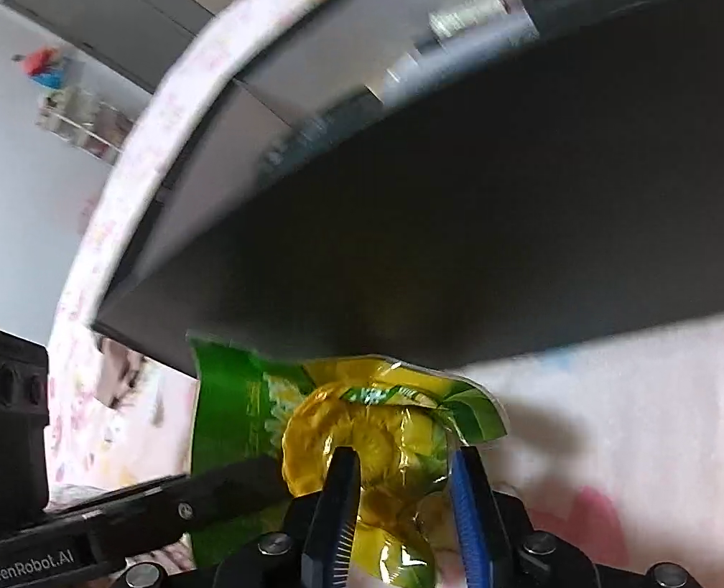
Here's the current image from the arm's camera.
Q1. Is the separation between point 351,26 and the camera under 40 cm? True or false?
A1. True

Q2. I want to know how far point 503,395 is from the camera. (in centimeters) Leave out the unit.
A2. 14.6

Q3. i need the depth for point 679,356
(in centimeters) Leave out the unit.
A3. 11.0

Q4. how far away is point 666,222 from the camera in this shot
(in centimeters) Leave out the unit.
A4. 8.9

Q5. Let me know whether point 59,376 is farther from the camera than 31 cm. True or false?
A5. True

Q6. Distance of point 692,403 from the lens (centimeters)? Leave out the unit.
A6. 10.1

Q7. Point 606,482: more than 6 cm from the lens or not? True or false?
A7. True

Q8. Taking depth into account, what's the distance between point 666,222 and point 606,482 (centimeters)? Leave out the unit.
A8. 7.8

